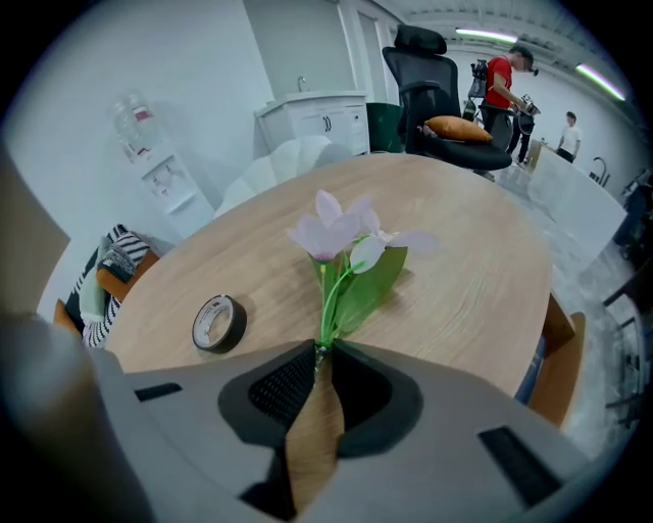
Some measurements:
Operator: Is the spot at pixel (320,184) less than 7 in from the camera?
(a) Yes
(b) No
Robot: (b) No
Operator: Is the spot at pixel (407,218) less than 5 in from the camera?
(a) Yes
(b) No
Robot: (b) No
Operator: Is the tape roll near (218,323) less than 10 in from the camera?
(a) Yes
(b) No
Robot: (a) Yes
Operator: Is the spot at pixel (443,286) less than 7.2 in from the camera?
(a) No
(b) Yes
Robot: (b) Yes
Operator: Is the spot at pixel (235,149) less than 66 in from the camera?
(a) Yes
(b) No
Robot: (a) Yes
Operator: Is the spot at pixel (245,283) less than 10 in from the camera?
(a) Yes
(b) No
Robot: (a) Yes
